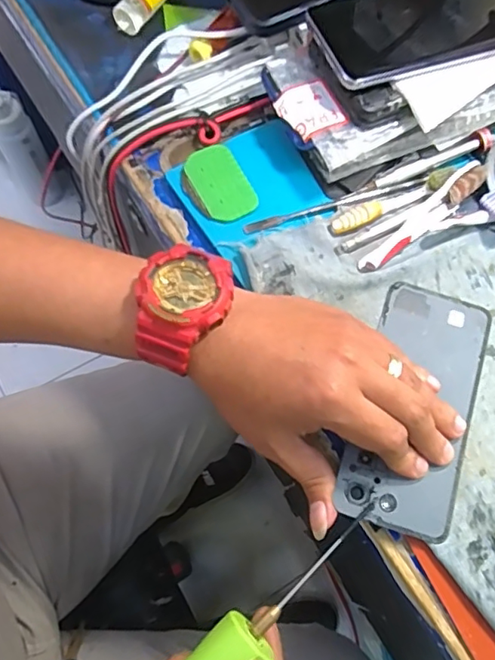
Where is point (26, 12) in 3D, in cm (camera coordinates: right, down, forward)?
(-16.6, -24.1, 45.8)

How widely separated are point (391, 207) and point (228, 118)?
135mm

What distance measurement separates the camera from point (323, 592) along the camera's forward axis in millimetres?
957

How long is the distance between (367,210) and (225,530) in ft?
2.827

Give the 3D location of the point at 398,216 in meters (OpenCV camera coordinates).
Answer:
(0.105, -0.077, 0.367)

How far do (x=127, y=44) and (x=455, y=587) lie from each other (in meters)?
0.442

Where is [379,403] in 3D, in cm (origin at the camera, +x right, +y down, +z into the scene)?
(6.9, 3.9, 27.1)

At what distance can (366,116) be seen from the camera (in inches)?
13.94

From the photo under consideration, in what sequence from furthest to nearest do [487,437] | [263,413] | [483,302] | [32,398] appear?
[32,398]
[483,302]
[487,437]
[263,413]

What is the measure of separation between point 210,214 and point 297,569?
2.658 feet

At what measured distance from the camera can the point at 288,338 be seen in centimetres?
28.5

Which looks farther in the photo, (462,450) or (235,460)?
(235,460)

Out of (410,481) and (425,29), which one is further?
(425,29)

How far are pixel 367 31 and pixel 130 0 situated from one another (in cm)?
17.7

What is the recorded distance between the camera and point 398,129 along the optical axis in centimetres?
36.5

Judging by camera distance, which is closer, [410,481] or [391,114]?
[410,481]

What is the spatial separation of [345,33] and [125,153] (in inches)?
7.20

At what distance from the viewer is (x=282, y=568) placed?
989mm

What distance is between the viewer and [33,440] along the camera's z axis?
513 millimetres

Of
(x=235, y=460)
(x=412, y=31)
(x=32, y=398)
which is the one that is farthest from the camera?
(x=235, y=460)

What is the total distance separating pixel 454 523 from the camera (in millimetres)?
290

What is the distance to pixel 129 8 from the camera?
0.436 metres

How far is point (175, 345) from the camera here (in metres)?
0.285
